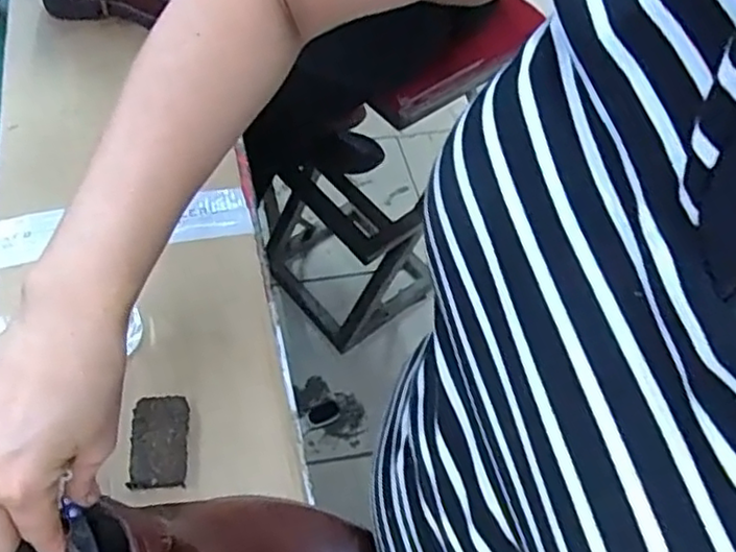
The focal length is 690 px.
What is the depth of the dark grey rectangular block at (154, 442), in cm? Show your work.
Edges: (161, 396), (155, 488)
Real span ≈ 7.3 cm
Span in the image = √((161 - 155)² + (488 - 396)²) = 92 px
Depth = focal length · real span / span in the image = 690 · 7.3 / 92 = 54.8 cm
